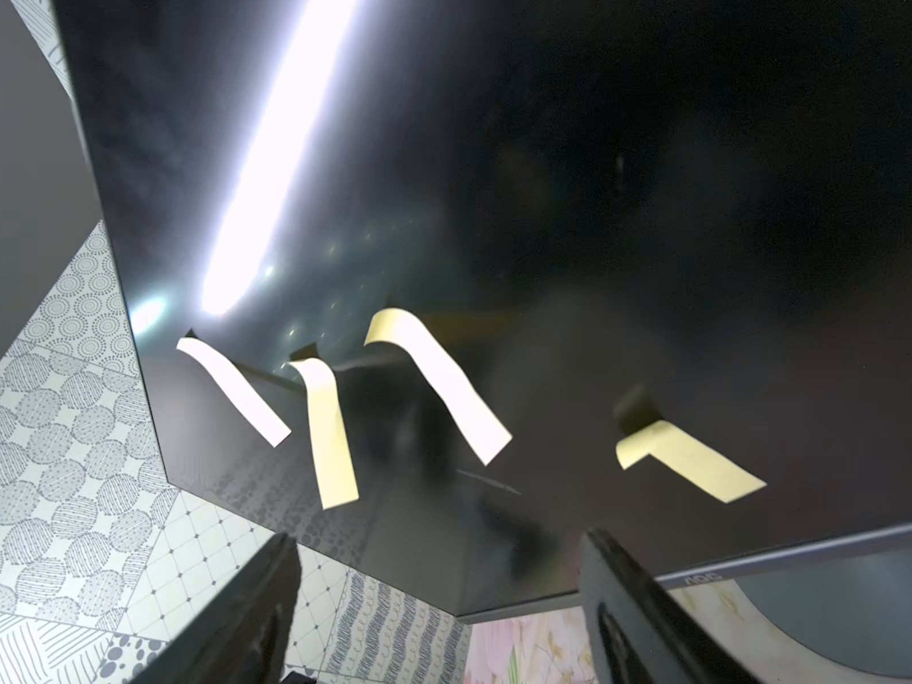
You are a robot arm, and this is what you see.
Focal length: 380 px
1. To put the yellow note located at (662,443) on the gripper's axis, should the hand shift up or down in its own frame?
Down.
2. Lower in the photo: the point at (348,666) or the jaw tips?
The point at (348,666).
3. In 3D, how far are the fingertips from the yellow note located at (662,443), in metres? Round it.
0.12 metres.
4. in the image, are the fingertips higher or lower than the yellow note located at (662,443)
Lower.
